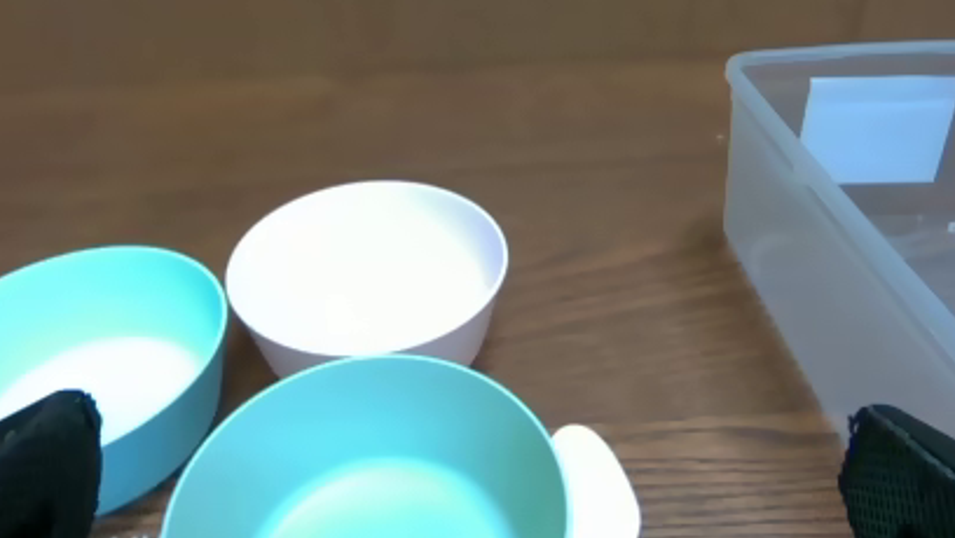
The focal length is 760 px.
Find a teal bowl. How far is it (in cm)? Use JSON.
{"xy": [378, 476], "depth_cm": 27.7}
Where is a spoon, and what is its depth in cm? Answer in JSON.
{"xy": [602, 497], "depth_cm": 27.1}
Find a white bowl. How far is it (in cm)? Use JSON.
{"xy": [368, 267], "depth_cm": 39.0}
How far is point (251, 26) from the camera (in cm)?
58.7
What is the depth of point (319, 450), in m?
0.27
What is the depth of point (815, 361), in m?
0.31
